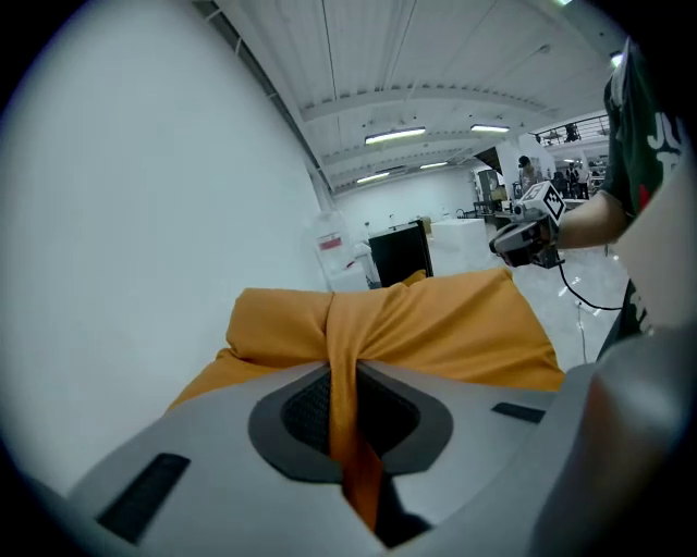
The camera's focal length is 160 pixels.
- How much is the distance from the spot at pixel [436, 182] to the spot at pixel [382, 177] in m?
- Approximately 1.90 metres.
- how far past the spot at pixel [273, 211] is the spot at pixel [382, 177], depth-wise
Use m.
- Approximately 4.04 metres.
- What's the z-distance of the spot at pixel [436, 182] from the camera in m?
- Approximately 4.76 metres.
- what's the gap in depth from the spot at pixel [316, 237] to the spot at pixel [444, 249]
Use m.
- Approximately 2.44 metres.
- The spot at pixel [211, 299] further away than the spot at pixel [359, 256]?
- No.
- What's the length of the vector from the spot at pixel [211, 299] to the spot at pixel [316, 237] in m?
- Approximately 0.96 metres.
- How long would a straight line from the spot at pixel [359, 256] to the spot at pixel [444, 249] be in m?
- Approximately 2.69 metres.
